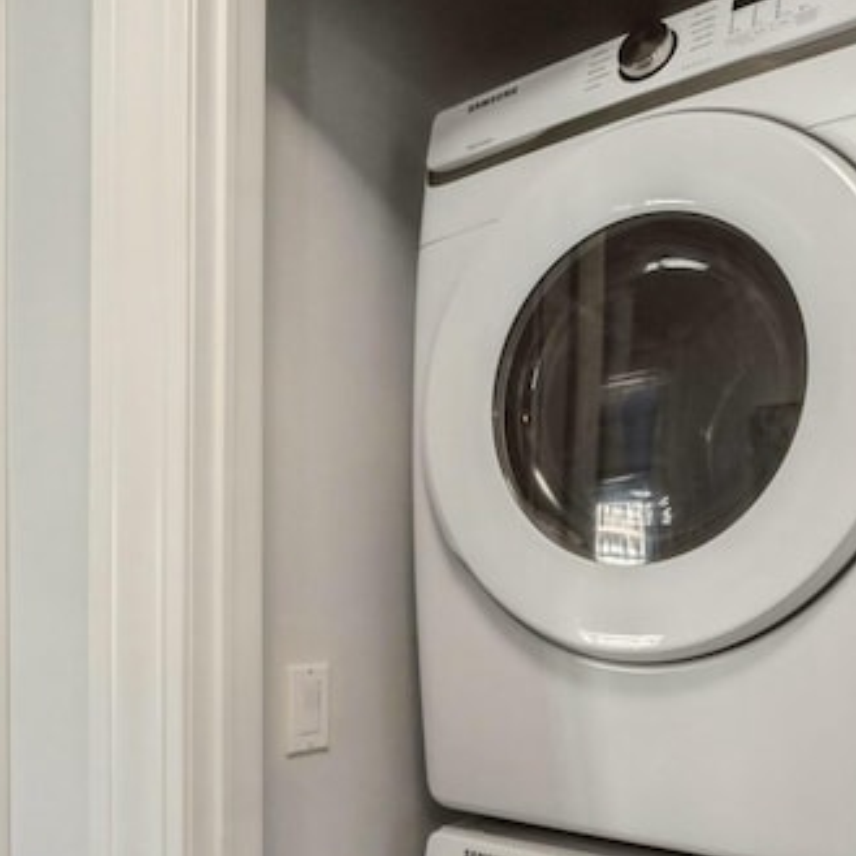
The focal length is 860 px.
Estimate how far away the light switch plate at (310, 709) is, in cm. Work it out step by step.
Endpoints: (307, 661), (307, 754)
Real size ≈ 10.7 cm
Size in pixels = 754 − 661 = 93 px
Depth = focal length × real size / size in pixels = 860 × 10.7 / 93 = 98.9 cm
